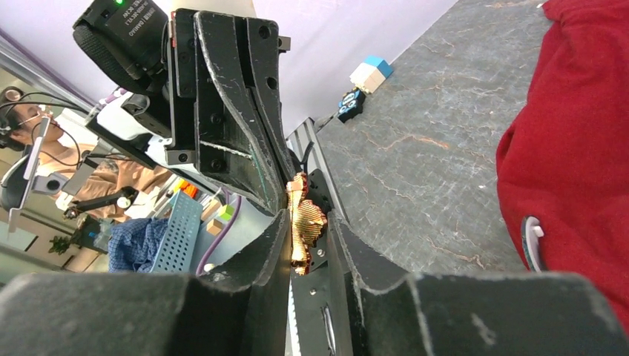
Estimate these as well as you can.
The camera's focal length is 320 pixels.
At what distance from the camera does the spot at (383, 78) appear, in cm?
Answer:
Depth: 60.8 cm.
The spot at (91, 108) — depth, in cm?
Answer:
That's 64.0 cm.
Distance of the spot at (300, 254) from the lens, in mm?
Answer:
Close to 138 mm.
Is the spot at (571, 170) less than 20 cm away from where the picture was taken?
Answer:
No
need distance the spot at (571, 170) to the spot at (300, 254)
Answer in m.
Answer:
Roughly 0.244 m in a straight line.
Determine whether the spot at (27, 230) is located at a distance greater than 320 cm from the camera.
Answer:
Yes
